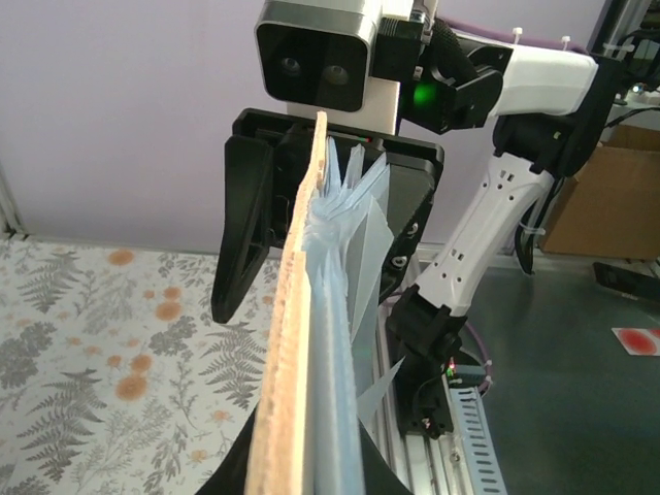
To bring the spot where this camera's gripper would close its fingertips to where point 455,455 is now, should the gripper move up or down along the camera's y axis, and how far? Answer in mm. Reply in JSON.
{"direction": "down", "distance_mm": 224}

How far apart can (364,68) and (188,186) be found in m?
0.710

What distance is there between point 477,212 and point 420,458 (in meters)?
0.309

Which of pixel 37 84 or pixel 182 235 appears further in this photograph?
pixel 182 235

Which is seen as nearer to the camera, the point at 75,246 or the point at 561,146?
the point at 561,146

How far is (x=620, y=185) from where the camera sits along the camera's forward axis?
816 millimetres

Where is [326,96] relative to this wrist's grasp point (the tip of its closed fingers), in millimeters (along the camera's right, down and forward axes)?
(4, -96, 89)

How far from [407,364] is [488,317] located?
0.227m

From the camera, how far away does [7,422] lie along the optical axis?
531 millimetres

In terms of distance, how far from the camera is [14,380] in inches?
22.73

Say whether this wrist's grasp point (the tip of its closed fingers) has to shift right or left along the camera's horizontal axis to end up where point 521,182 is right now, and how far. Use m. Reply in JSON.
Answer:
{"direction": "right", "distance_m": 0.211}

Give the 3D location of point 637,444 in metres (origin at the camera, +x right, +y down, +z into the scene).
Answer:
(0.398, 0.257, 0.607)

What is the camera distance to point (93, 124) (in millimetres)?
741

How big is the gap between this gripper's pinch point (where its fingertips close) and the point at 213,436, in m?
0.520

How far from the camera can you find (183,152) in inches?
30.54

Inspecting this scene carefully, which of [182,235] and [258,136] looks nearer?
[258,136]

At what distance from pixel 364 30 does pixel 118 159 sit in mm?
746

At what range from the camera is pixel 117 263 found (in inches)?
30.81

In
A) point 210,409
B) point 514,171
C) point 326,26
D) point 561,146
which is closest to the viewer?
point 326,26

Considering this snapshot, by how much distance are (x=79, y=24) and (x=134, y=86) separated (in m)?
0.113

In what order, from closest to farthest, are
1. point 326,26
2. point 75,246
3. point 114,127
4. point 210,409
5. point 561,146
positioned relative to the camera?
point 326,26 < point 561,146 < point 210,409 < point 114,127 < point 75,246

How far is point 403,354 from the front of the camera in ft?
2.020

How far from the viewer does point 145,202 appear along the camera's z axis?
2.742ft

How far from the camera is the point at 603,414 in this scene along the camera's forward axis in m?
0.639

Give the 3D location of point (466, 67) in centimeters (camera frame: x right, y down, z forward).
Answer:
(8.4, -11.2, 28.4)

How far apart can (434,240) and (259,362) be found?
0.445m

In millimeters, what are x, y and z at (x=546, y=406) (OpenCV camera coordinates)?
(298, 221, 638)
